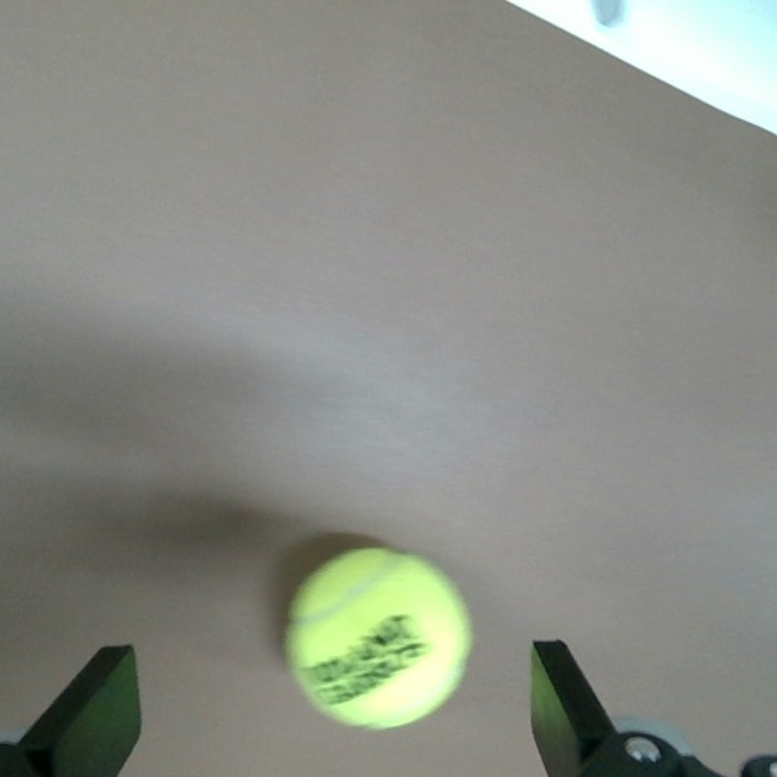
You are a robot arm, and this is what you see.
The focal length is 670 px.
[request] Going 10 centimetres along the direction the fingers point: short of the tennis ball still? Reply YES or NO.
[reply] NO
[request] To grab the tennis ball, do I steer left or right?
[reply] right
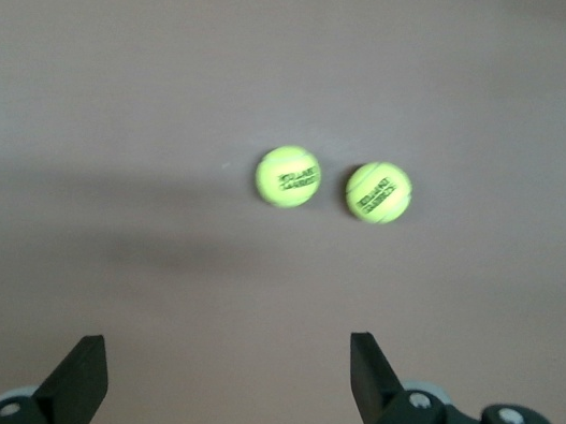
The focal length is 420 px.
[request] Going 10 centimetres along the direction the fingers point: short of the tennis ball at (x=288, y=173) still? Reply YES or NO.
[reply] YES
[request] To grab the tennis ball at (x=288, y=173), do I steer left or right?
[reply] right
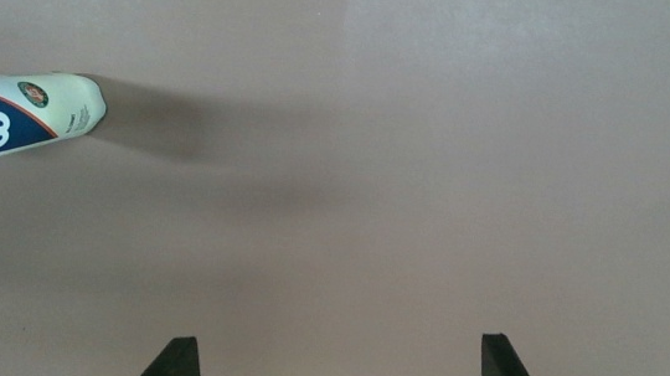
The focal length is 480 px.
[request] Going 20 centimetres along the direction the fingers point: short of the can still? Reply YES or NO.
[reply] YES
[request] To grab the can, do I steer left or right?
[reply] left
